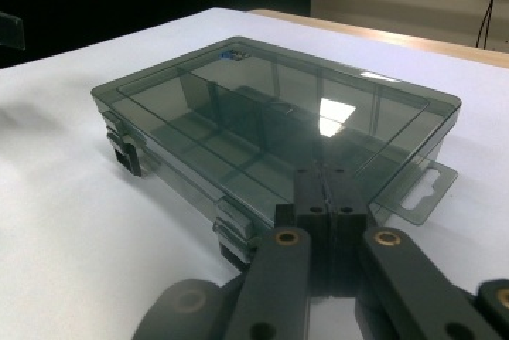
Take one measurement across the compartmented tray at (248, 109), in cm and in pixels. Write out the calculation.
Real size: about 20.3 cm
Edge pixels: (133, 173), (460, 101)
Apparent size = sqrt((460 - 133)^2 + (173 - 101)^2) = 335 px
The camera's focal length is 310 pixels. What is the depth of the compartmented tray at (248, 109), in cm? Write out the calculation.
Depth = focal length * real size / apparent size = 310 * 20.3 / 335 = 18.8 cm
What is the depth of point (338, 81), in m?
0.220
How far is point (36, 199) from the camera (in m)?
0.197
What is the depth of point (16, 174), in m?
0.216
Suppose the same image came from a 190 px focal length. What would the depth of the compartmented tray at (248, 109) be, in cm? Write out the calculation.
Depth = focal length * real size / apparent size = 190 * 20.3 / 335 = 11.5 cm
